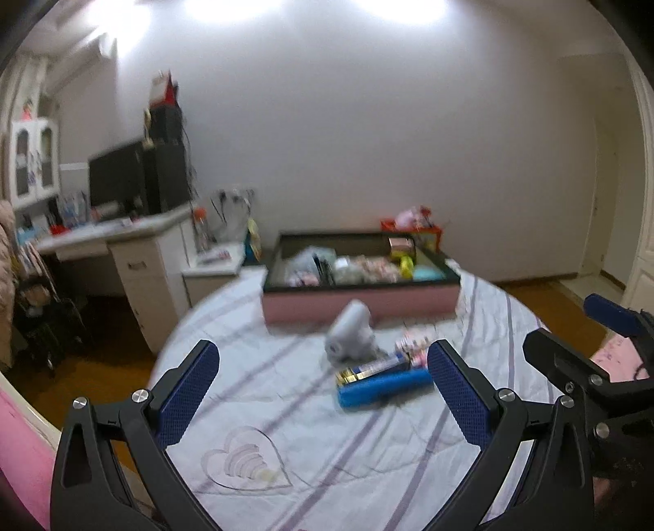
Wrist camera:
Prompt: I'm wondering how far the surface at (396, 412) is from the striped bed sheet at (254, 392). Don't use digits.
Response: One hundred thirty-six millimetres.

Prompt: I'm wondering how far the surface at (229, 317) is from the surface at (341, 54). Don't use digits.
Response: One thousand five hundred fifteen millimetres.

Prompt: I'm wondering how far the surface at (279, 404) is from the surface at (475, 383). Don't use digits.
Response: One hundred eighty-six millimetres.

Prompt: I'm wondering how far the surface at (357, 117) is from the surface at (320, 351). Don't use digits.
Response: One thousand three hundred sixty-three millimetres.

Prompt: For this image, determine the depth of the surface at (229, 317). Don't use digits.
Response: Three hundred thirty-six millimetres.

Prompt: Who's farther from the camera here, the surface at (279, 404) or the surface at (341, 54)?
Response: The surface at (341, 54).

